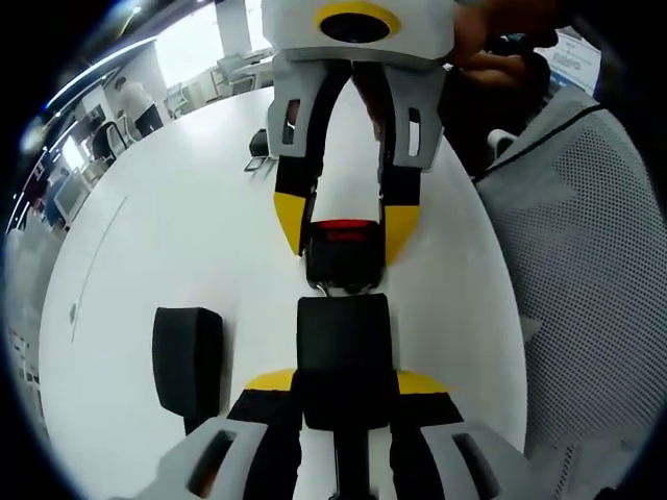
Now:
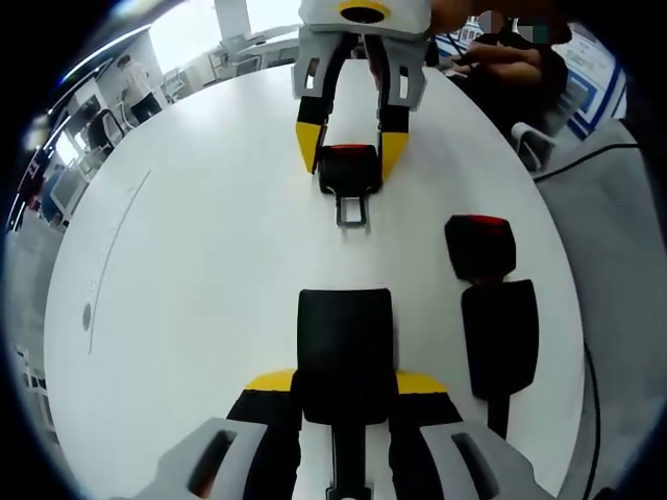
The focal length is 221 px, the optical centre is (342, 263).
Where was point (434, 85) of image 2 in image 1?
hidden
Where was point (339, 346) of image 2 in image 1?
moved
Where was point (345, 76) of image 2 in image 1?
hidden
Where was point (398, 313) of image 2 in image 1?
[247, 322]
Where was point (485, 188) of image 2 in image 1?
hidden
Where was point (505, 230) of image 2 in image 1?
[374, 233]
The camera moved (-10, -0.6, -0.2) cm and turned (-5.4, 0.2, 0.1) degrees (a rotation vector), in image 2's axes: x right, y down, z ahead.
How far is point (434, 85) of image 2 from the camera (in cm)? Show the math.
In image 1: hidden, so can't triangulate
Depth: about 29.7 cm
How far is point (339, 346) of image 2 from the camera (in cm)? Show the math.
In image 1: it moved, so can't triangulate
Depth: about 10.2 cm
